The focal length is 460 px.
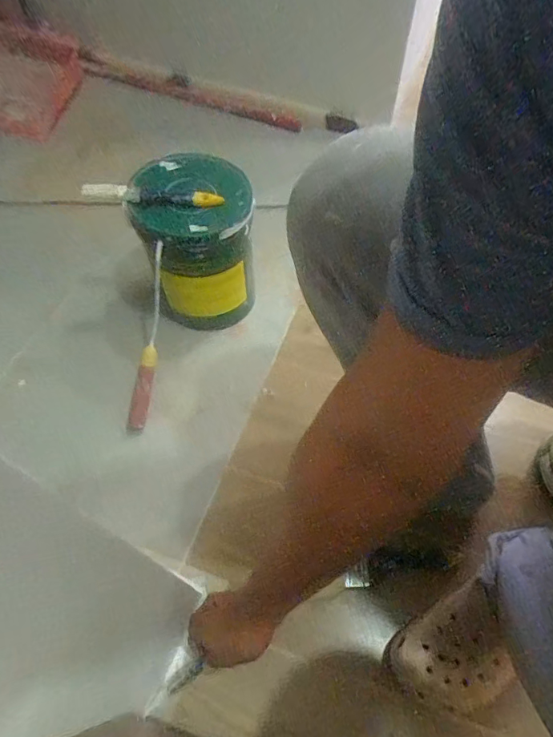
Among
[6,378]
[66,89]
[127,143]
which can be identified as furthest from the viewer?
[127,143]

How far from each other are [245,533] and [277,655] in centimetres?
15.9

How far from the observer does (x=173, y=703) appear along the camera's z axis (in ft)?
1.714

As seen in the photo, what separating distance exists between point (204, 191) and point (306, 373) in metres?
0.309

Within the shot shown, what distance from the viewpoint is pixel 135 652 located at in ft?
2.059

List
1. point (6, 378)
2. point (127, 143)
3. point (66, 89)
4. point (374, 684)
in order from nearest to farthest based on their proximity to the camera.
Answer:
1. point (374, 684)
2. point (6, 378)
3. point (66, 89)
4. point (127, 143)

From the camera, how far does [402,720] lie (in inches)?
20.75

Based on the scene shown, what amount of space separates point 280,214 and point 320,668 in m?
0.801

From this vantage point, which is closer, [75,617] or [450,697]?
[450,697]

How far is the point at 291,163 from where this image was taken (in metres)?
1.266

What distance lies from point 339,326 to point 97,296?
592 mm

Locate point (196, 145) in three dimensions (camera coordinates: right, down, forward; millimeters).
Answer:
(-197, -562, 1247)

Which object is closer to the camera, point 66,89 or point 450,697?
point 450,697

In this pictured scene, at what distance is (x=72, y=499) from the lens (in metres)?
0.673

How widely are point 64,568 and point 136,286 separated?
0.510 m

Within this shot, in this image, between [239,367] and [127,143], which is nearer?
[239,367]

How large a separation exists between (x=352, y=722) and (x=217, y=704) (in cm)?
16.5

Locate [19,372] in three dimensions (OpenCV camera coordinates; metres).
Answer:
(-0.412, 0.010, 0.787)

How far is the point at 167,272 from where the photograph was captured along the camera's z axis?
0.696m

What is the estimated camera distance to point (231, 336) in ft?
2.711

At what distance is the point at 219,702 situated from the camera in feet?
1.734

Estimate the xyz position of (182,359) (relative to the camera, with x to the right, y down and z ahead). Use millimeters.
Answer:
(-157, -13, 802)

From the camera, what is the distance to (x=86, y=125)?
1.090m
